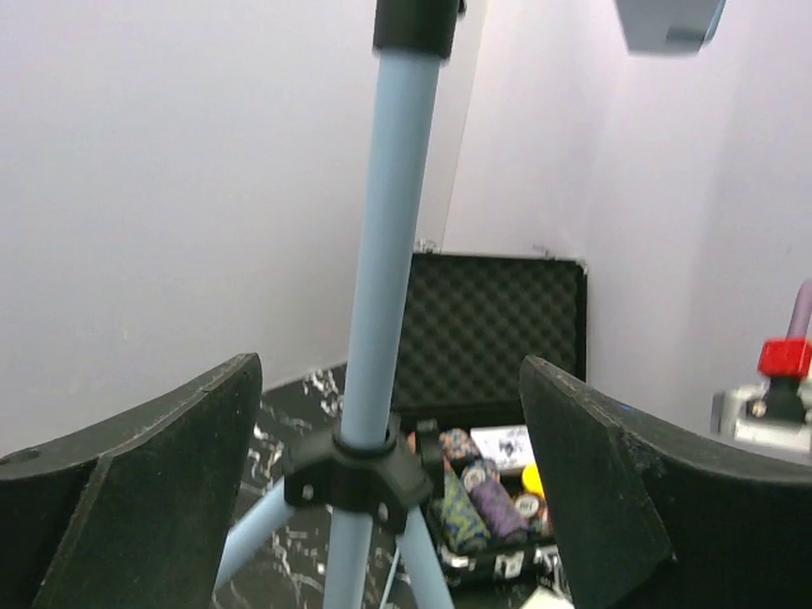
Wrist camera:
(1) Compared with the jaws, is the stand @ [357, 468] on the left or the right?
Solution: left
(2) Find the distance between the stand @ [357, 468] and the camera. No need to be exact.
Solution: 19 cm
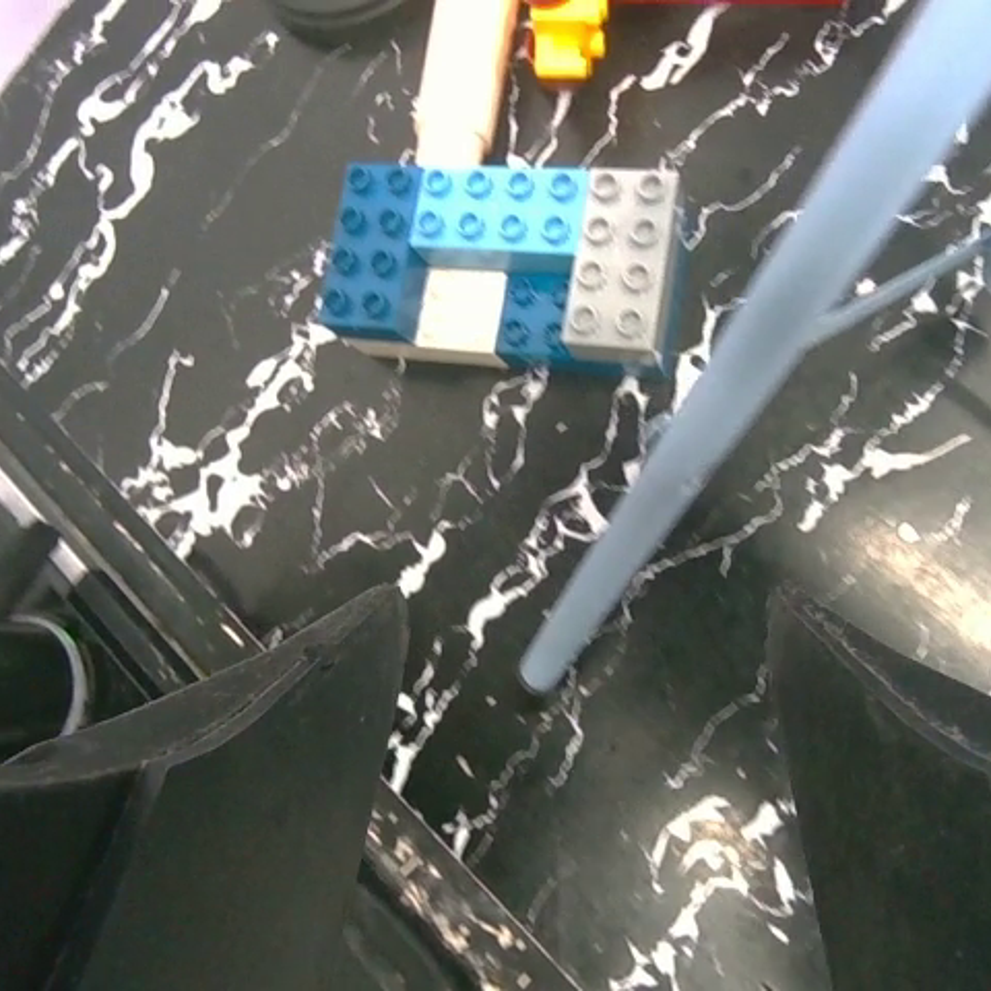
(3) Compared with the jaws, is the blue brick @ [492, 217] on the left or the right?
Solution: left
(4) Find the distance between the blue brick @ [492, 217] and the camera. No need to be exact.
Solution: 29 cm
